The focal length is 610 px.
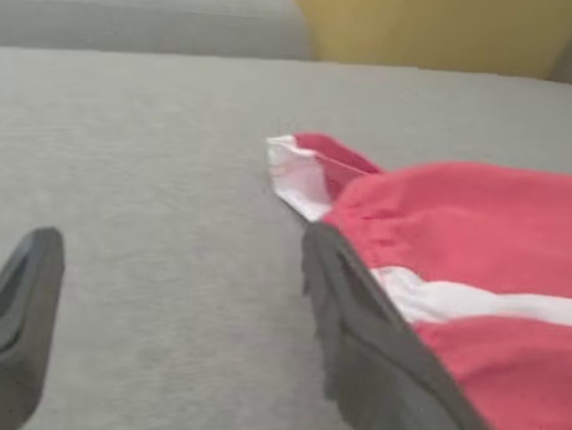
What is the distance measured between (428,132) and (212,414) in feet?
0.888

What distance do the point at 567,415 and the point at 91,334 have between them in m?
0.141

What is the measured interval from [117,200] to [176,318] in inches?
2.52

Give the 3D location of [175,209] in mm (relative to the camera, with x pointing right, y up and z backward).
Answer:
(-48, 2, -259)

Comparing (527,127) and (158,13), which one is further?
(158,13)

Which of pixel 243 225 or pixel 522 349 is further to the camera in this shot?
pixel 243 225

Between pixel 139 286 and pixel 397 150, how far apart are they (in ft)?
0.657

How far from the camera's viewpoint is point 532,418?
0.571ft

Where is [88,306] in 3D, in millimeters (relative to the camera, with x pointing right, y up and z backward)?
(-68, -32, -204)

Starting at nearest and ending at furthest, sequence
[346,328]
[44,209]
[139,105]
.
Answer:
[346,328], [44,209], [139,105]

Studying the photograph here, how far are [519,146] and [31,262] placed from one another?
0.404 metres

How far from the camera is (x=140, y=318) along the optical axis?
8.22 inches

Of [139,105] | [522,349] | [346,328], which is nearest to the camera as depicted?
[346,328]

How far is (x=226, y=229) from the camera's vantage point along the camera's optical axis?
26.0 centimetres

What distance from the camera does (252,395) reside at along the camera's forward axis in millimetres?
204

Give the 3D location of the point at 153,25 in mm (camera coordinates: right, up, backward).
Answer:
(-123, 177, -548)

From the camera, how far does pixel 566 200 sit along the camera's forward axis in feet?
0.829

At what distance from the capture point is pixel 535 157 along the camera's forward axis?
1.411 ft

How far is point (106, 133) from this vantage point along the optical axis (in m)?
0.288

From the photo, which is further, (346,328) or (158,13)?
(158,13)

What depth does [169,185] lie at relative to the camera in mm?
270

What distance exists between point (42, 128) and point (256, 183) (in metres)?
0.106

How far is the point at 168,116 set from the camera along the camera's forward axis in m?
0.321
